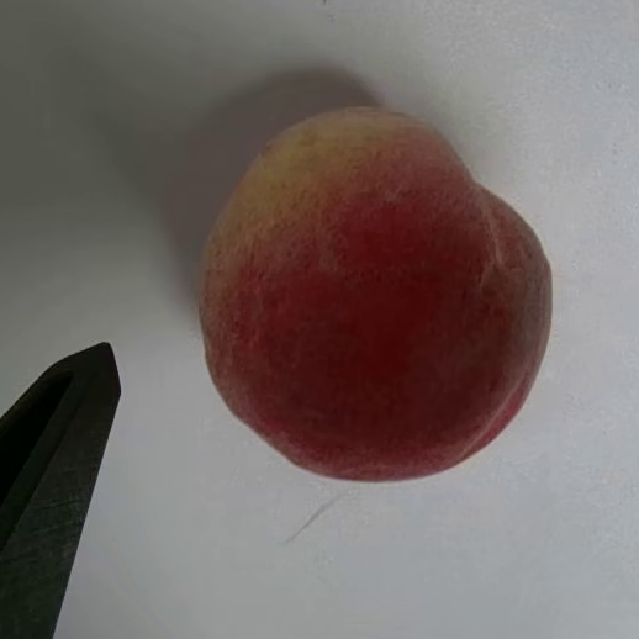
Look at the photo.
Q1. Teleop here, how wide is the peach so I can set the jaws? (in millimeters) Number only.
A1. 69

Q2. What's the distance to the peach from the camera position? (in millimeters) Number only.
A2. 131

